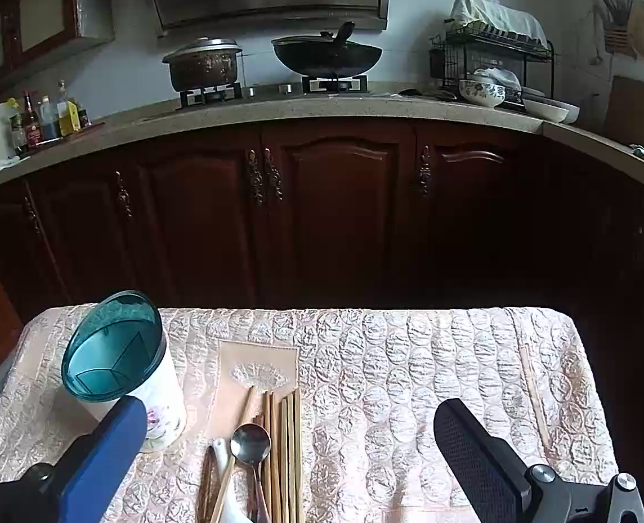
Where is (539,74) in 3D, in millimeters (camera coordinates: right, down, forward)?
(944, -824, 1111)

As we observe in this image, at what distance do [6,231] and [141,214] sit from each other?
62.9 centimetres

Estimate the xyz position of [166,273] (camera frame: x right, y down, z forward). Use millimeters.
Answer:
(-491, 31, 1022)

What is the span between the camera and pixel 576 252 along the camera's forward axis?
715mm

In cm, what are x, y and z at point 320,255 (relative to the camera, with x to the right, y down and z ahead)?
(-0.5, -1.8, 101.2)

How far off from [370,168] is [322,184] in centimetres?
13.4

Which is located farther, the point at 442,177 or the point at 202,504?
the point at 442,177

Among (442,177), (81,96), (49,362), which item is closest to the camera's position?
(49,362)

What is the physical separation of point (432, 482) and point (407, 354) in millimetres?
156

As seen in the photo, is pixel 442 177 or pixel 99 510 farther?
pixel 442 177

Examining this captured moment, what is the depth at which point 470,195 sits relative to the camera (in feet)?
3.024

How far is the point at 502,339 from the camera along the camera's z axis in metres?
0.391

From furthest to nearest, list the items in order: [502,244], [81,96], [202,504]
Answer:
[81,96], [502,244], [202,504]

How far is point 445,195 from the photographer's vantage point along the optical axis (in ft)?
3.025

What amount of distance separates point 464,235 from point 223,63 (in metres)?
0.888

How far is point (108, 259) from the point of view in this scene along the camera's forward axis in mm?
984

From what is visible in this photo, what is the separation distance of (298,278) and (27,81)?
167.4 centimetres

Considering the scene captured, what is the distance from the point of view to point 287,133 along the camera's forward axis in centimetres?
83.5

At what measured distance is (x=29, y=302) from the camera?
3.433 feet

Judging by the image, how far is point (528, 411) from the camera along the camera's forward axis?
0.324 meters

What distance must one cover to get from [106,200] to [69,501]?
3.445 feet

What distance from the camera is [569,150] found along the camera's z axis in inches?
27.33

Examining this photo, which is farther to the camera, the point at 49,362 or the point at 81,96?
the point at 81,96
